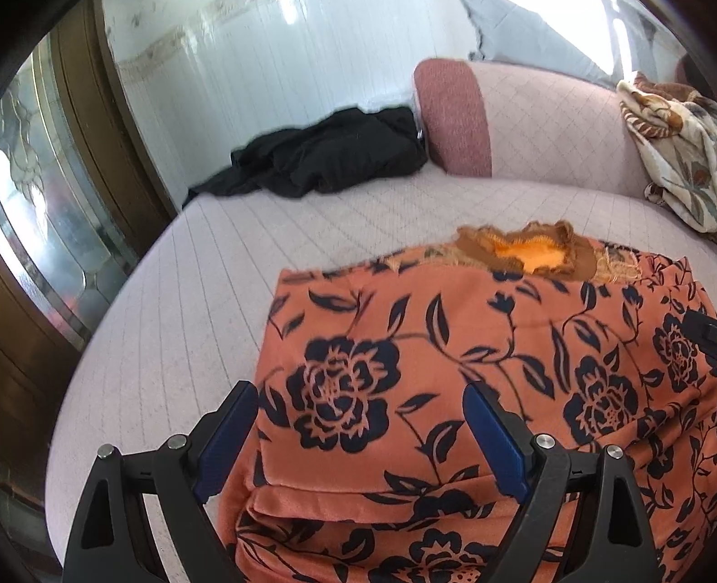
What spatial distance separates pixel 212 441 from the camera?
0.067 meters

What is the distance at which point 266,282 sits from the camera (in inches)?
10.81

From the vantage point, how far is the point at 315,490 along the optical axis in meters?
0.109

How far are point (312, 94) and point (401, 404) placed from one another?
0.768 metres

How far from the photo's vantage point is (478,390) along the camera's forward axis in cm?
9.8

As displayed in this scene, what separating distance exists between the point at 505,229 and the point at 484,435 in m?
0.260

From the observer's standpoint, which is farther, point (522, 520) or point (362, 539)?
point (362, 539)

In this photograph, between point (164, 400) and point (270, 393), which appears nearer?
point (270, 393)

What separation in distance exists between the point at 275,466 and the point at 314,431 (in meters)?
0.031

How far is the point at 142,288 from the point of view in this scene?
331 millimetres

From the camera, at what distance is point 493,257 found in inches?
8.84

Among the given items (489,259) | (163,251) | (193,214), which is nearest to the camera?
(489,259)

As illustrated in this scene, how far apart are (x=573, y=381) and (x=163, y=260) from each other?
20.39 inches

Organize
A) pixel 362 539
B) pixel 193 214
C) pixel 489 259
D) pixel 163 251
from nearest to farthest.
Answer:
pixel 362 539
pixel 489 259
pixel 163 251
pixel 193 214

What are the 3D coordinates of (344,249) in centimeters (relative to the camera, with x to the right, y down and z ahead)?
(-1.4, -4.4, 29.0)

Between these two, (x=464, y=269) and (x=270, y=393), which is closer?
(x=270, y=393)

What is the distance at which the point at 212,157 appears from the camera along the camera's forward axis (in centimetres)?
75.9

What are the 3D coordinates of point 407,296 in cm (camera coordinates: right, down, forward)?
(3.1, 0.3, 17.3)

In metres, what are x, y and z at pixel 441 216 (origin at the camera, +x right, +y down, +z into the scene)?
(0.097, -0.089, 0.311)

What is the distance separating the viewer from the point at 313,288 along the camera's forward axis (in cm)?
20.8

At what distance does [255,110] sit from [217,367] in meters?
0.756

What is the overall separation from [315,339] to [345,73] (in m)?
0.706

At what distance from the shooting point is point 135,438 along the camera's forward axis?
0.161 meters
